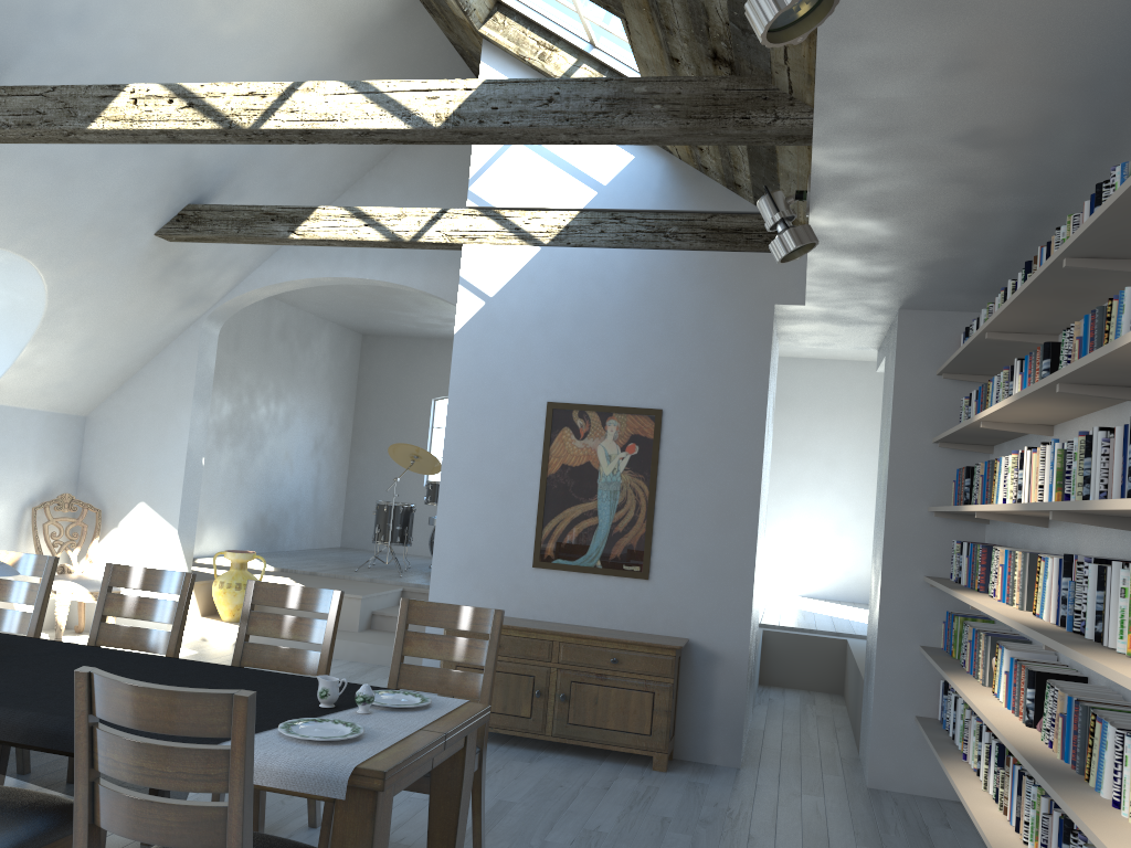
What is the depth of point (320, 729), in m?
2.912
